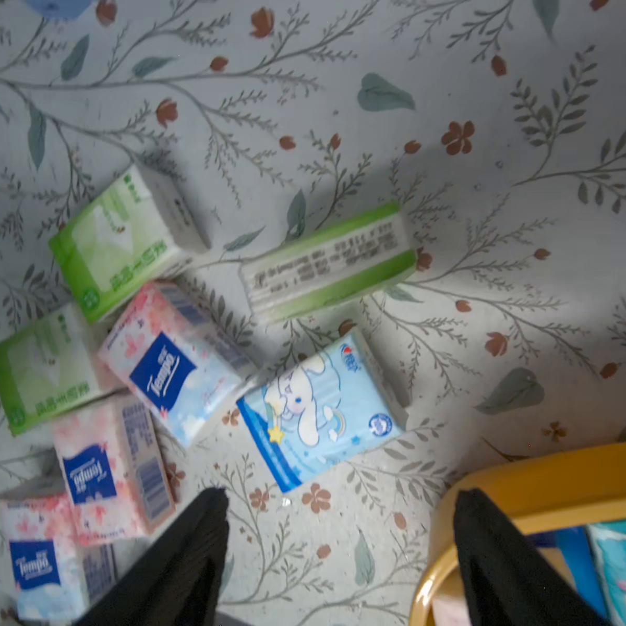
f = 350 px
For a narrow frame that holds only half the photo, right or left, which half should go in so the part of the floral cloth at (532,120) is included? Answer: right
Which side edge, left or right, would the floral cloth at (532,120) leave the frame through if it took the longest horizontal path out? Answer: left
